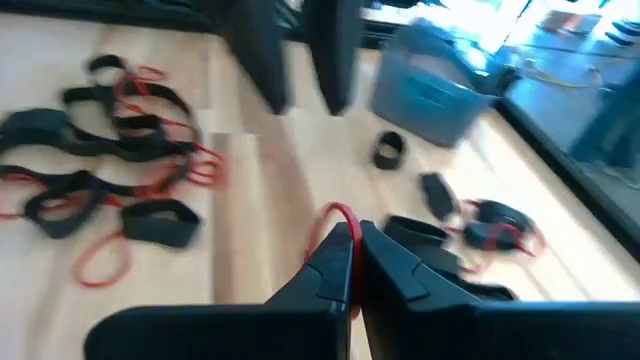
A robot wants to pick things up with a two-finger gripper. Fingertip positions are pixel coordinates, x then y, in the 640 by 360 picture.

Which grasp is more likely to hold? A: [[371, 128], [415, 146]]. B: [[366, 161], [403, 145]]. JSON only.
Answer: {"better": "B", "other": "misses"}

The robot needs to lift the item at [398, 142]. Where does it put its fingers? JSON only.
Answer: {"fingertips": [[363, 145], [410, 163]]}

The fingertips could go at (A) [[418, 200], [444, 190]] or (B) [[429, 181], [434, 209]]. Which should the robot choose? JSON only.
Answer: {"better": "A", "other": "finger_hits_object"}

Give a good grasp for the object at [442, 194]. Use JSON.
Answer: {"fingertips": [[414, 173], [456, 227]]}

